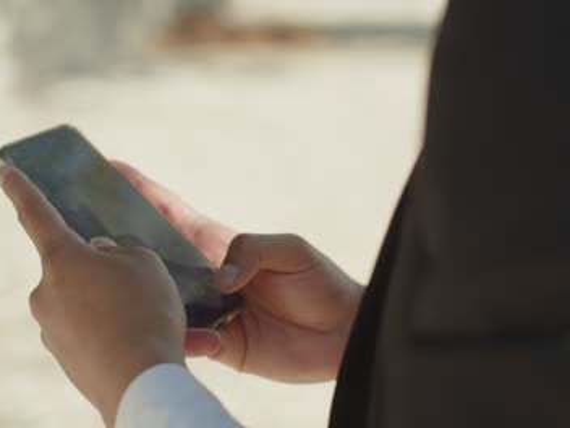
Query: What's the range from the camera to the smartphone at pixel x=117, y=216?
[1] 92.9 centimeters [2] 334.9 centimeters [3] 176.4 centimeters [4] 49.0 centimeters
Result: 1
